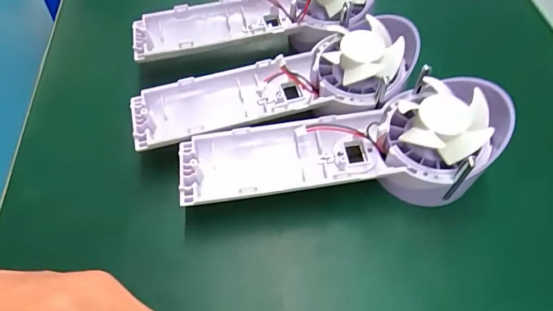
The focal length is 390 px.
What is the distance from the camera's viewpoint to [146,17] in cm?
27.9

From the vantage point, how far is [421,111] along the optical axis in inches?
8.20

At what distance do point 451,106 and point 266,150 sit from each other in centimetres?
10.4

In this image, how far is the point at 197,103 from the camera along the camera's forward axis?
24.9 cm

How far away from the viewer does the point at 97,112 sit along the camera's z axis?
902 mm

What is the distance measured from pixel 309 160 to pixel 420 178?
0.200 feet

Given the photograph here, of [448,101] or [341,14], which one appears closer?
[448,101]

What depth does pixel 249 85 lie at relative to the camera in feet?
0.82

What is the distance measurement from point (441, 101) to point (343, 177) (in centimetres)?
6.9

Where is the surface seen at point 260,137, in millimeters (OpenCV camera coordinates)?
(-9, -10, 224)

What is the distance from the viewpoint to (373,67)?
0.738 ft

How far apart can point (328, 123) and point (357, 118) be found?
0.02 m

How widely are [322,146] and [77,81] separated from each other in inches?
34.28

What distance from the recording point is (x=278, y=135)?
223 millimetres

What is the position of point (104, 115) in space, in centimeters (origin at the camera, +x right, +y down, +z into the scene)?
(-40.1, -9.4, 89.7)

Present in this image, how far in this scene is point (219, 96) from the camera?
25.1cm

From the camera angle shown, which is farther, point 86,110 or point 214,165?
point 86,110

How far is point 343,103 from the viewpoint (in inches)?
9.12

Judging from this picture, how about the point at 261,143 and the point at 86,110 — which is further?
the point at 86,110

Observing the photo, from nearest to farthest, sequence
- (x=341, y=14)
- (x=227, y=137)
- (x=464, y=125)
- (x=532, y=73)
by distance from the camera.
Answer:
1. (x=464, y=125)
2. (x=227, y=137)
3. (x=341, y=14)
4. (x=532, y=73)

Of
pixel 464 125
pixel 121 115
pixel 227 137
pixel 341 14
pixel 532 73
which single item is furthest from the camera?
pixel 121 115

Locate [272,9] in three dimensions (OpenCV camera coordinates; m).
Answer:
(-0.003, -0.108, 0.283)
